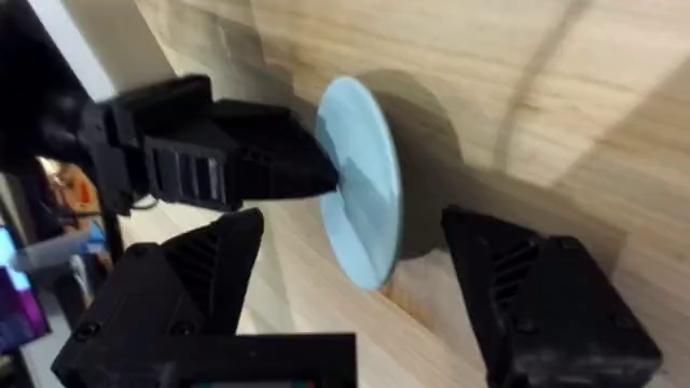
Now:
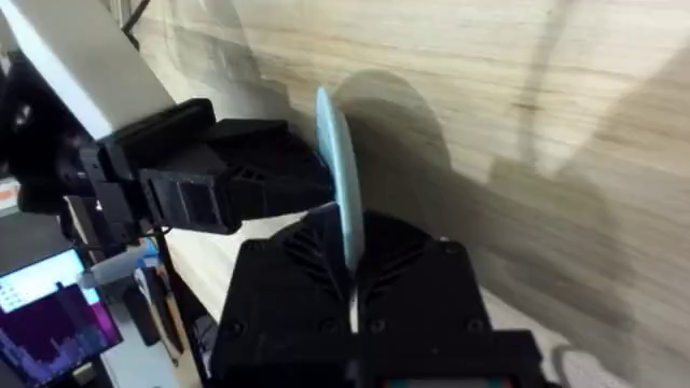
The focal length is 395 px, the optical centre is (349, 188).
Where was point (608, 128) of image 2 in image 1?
[604, 133]
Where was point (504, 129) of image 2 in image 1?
[507, 128]
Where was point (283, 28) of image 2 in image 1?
[294, 13]
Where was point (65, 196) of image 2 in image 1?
[39, 156]
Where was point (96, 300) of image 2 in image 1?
[25, 285]
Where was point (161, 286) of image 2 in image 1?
[102, 275]
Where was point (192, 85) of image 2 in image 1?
[183, 61]
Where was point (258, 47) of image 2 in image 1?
[265, 29]
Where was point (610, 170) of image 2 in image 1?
[601, 171]
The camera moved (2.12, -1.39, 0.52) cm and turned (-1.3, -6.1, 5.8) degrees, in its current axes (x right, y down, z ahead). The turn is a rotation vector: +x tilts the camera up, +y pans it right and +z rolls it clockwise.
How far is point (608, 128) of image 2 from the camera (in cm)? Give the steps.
Same point in image 1: (604, 133)
Lens distortion: small
With the camera's turn undone = (604, 133) rotated by (1.3, 6.1, -5.8) degrees = (661, 89)
Parallax in x = 661 - 608 = 53 px
Pixels from centre = 661 - 349 = 312 px
Depth = (focal length · move right - pixels from centre · move ahead) / parallax = (395 · 2.12 - 312 · 0.52) / 53 = (837.4 - 162.24) / 53 = 675.16 / 53 = 12.7 cm
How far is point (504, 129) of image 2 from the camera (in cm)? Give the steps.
Same point in image 1: (507, 128)
Lens distortion: small
With the camera's turn undone = (507, 128) rotated by (1.3, 6.1, -5.8) degrees = (551, 97)
Parallax in x = 551 - 504 = 47 px
Pixels from centre = 551 - 349 = 202 px
Depth = (focal length · move right - pixels from centre · move ahead) / parallax = (395 · 2.12 - 202 · 0.52) / 47 = (837.4 - 105.04) / 47 = 732.36 / 47 = 15.6 cm
